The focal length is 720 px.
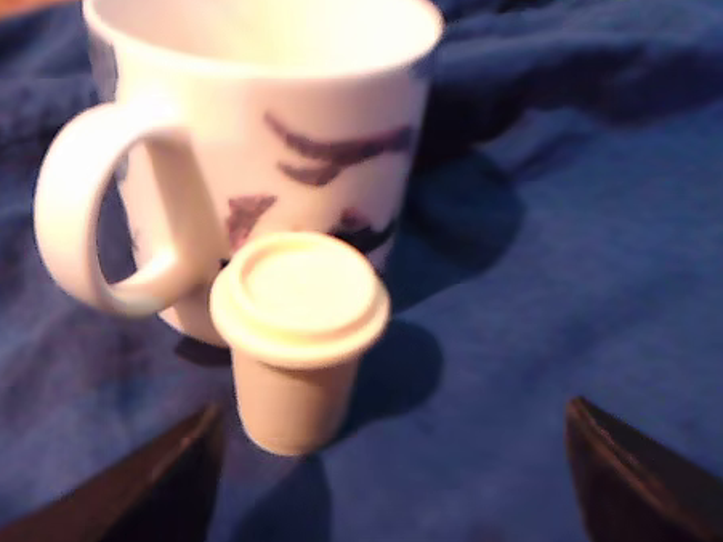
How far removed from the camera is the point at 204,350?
0.18 m

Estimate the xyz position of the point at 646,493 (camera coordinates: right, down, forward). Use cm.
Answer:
(3.7, 2.9, 9.5)

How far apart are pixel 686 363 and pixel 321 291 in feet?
0.36

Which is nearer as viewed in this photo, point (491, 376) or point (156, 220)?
point (156, 220)

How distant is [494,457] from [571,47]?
6.50 inches

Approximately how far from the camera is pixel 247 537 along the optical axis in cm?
14.2

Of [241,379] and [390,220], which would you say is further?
[390,220]

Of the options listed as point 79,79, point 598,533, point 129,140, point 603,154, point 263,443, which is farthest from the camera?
point 603,154

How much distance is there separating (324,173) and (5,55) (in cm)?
15.1

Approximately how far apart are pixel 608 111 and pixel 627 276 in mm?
95

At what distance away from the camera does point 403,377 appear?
18.2cm

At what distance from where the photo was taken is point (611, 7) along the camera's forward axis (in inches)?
12.69

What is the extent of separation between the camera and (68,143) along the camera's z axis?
0.14 meters

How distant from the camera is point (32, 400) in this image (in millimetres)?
163

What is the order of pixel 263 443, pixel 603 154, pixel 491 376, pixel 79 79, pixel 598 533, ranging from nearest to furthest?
pixel 598 533 → pixel 263 443 → pixel 491 376 → pixel 79 79 → pixel 603 154

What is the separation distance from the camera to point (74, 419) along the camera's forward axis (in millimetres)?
160

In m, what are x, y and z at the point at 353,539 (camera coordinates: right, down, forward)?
(-0.002, 0.053, 0.144)

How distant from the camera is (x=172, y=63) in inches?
5.52

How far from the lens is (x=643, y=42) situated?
27.9cm

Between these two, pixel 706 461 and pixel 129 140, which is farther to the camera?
pixel 706 461

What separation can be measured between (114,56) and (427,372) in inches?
4.07

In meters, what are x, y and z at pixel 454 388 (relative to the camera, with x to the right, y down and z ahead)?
(0.023, 0.029, 0.180)

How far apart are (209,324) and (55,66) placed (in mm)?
123
